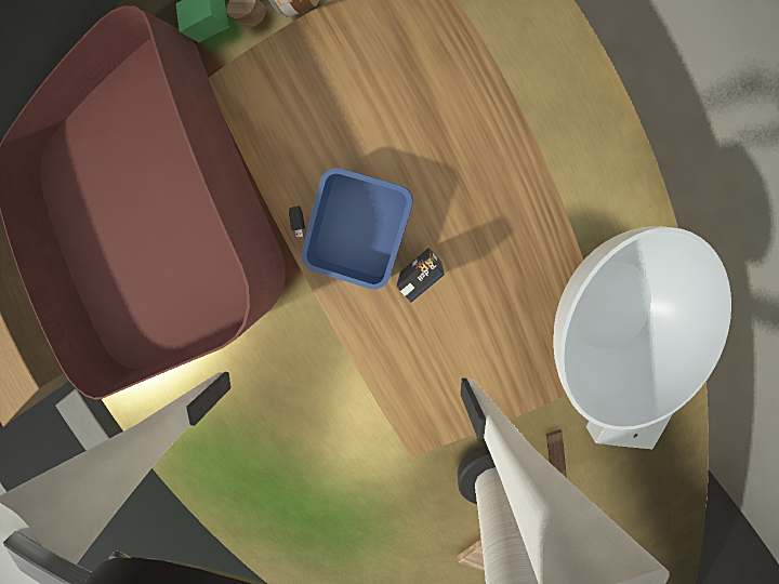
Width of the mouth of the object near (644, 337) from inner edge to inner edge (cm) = 17.3
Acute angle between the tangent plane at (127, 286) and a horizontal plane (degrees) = 0
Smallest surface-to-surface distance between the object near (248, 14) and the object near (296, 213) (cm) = 19.3
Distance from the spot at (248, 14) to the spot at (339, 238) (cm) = 23.6
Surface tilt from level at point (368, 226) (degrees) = 0
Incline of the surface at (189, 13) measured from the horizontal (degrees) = 0
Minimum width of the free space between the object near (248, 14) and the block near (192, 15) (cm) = 1.1
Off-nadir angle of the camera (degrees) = 17
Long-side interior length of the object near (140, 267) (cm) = 34.3
